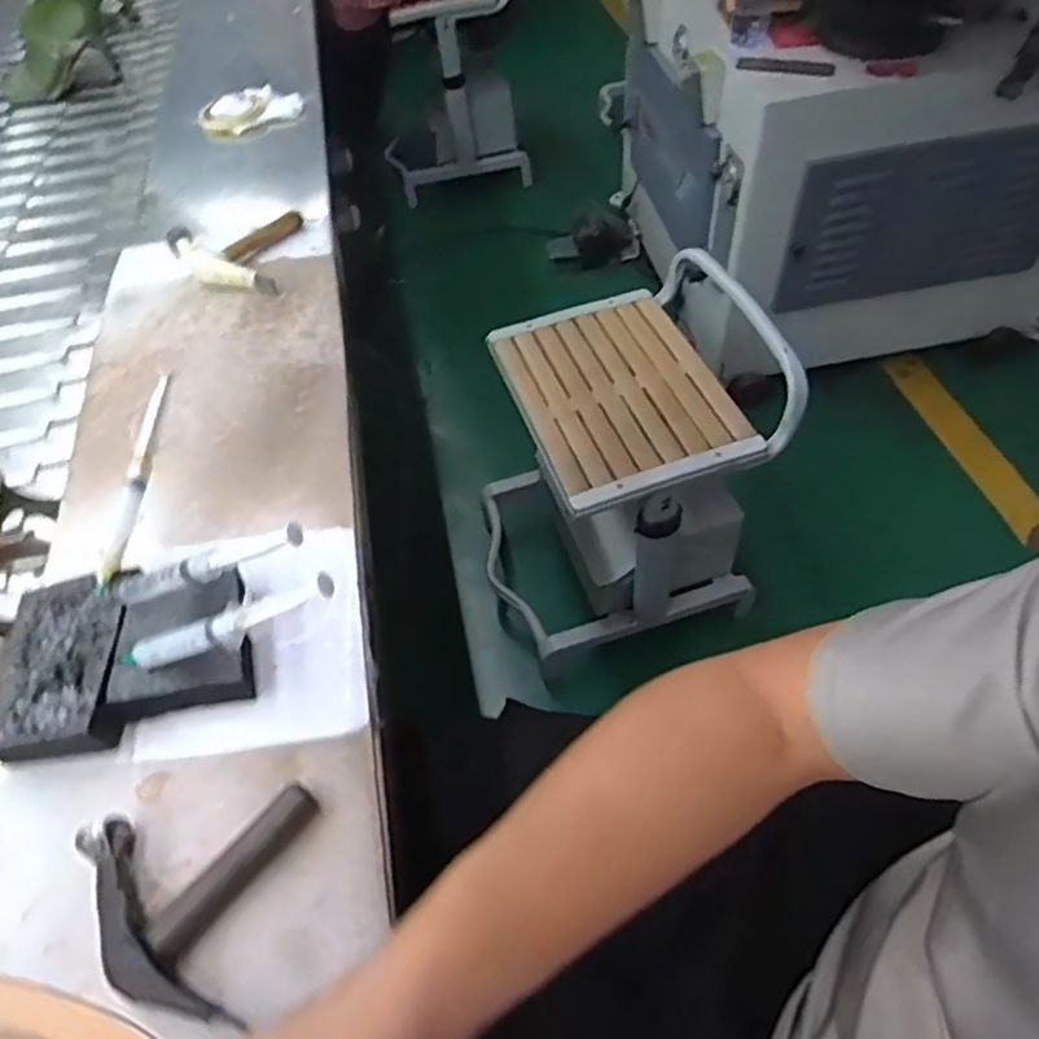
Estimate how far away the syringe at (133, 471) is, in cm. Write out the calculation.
Endpoints: (168, 374), (104, 587)
Physical span ~ 16.6 cm
Apparent span = sqrt((168 - 104)**2 + (587 - 374)**2) = 222 px
Focal length ~ 720 px
Distance = focal length * physical span / apparent span = 720 * 16.6 / 222 = 53.8 cm
